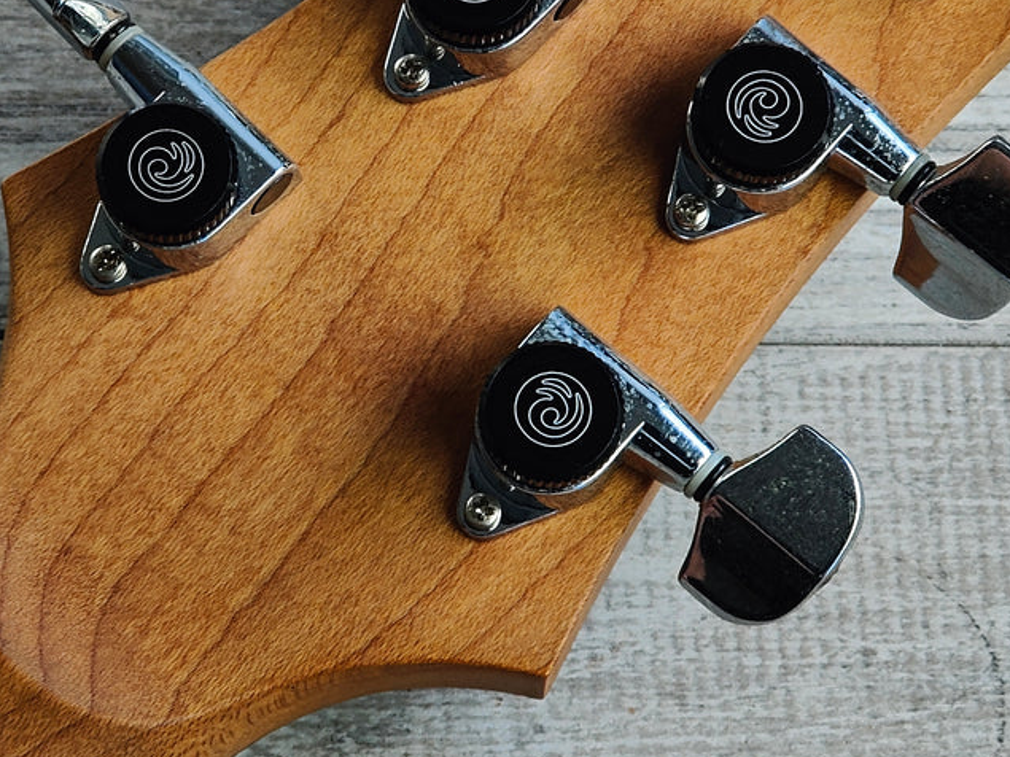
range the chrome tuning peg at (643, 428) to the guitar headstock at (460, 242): 1.4 in.
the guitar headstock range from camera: 13.4 in.
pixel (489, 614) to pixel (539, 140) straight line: 2.3 in.
